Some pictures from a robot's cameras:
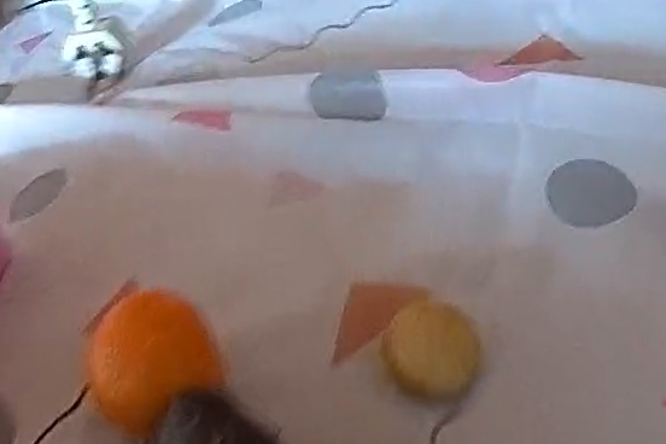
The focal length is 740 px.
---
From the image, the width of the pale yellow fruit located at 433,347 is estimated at 28 mm.
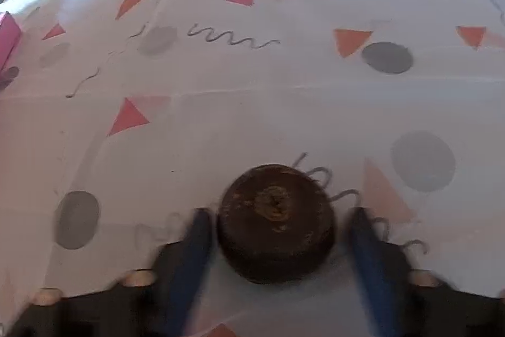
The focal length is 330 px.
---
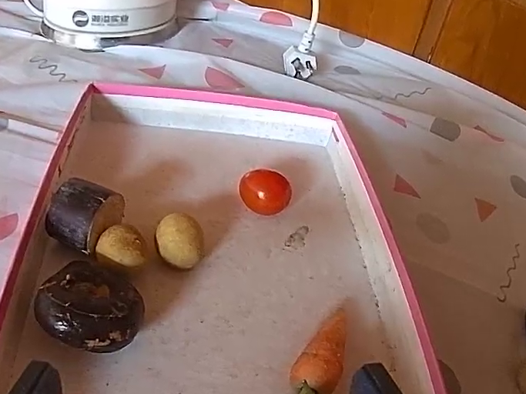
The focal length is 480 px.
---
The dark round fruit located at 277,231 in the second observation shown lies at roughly 103 mm from the camera.
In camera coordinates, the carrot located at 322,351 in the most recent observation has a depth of 200 mm.
